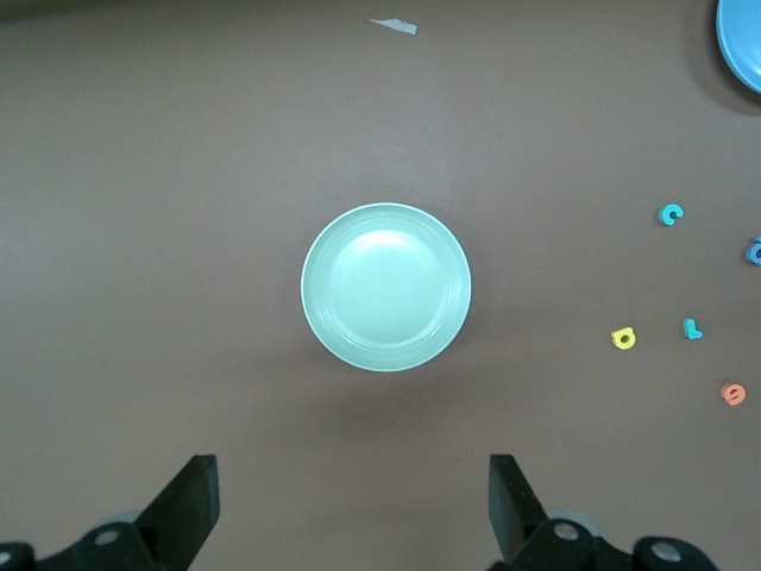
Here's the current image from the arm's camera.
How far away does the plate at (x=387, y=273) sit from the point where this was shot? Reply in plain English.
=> The distance between the lens and the plate at (x=387, y=273) is 0.550 meters.
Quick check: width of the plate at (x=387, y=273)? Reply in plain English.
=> Edge to edge, the plate at (x=387, y=273) spans 0.196 meters.
